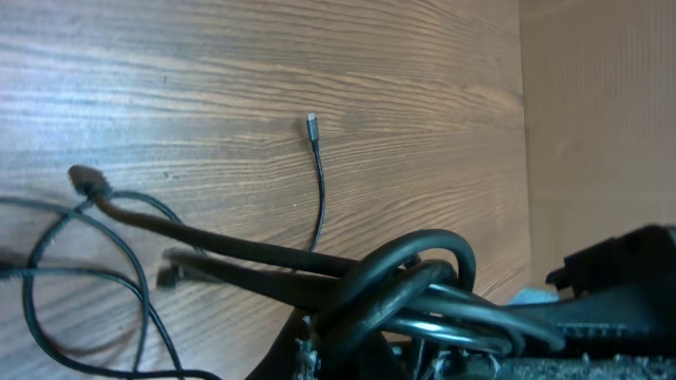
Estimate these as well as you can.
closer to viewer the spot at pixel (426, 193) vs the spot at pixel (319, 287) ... the spot at pixel (319, 287)
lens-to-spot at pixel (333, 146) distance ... 390 millimeters
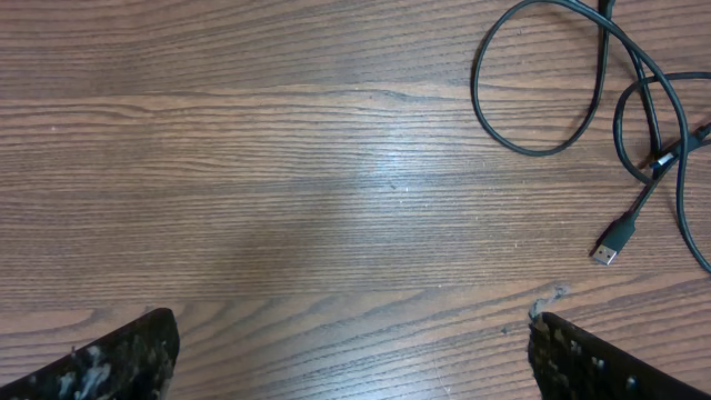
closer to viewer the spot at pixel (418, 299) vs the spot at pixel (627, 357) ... the spot at pixel (627, 357)
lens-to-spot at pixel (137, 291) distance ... 275 millimeters
